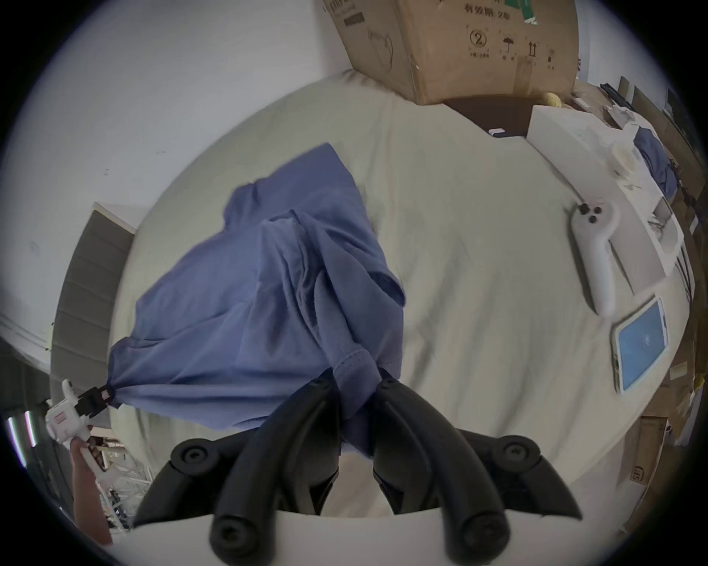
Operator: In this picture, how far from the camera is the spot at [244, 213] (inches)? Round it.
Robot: 11 in
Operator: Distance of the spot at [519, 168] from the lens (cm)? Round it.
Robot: 19 cm
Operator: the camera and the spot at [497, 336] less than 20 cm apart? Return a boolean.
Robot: true
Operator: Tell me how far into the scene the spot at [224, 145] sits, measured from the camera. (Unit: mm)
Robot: 546 mm
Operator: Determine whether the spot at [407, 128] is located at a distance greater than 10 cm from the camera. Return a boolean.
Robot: true
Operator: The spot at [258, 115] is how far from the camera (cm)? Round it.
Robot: 57 cm
